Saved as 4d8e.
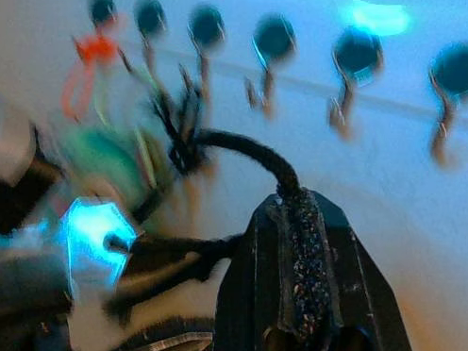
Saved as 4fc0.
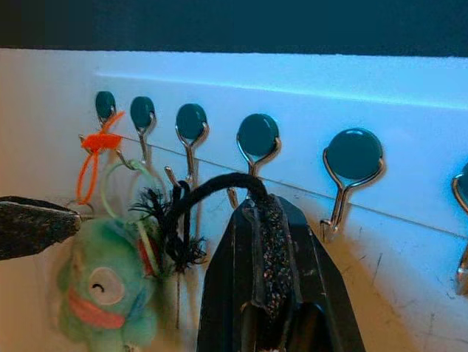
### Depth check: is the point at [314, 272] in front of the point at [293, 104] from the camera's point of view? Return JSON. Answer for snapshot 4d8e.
{"value": true}

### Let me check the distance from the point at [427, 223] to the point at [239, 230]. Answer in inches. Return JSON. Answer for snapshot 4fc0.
{"value_in": 2.5}

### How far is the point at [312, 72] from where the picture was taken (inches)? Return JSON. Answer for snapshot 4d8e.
{"value_in": 7.3}

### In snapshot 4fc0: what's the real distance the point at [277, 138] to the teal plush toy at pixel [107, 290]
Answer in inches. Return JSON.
{"value_in": 4.9}

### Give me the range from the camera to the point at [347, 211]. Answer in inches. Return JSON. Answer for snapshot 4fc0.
{"value_in": 4.4}

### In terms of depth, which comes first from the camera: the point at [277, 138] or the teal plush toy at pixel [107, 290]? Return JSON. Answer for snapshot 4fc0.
{"value": "point at [277, 138]"}

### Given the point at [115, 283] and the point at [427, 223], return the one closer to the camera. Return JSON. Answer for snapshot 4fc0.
{"value": "point at [427, 223]"}

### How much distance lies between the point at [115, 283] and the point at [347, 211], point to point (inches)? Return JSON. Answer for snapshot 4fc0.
{"value_in": 5.0}

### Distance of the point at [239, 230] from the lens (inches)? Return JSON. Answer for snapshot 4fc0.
{"value_in": 3.4}

